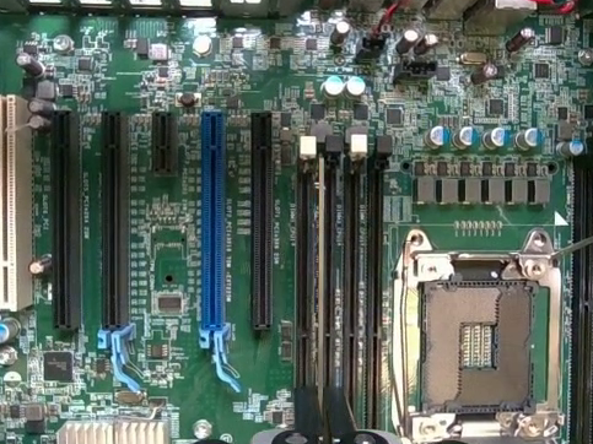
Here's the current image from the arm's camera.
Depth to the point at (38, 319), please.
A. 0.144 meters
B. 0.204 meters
B. 0.204 meters
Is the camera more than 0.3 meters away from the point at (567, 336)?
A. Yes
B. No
B. No
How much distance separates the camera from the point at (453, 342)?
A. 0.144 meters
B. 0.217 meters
B. 0.217 meters
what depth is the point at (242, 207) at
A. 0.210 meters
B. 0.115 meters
A. 0.210 meters
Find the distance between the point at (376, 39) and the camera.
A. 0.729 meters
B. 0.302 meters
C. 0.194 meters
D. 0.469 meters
C. 0.194 meters
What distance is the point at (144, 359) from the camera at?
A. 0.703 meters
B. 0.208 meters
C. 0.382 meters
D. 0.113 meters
B. 0.208 meters
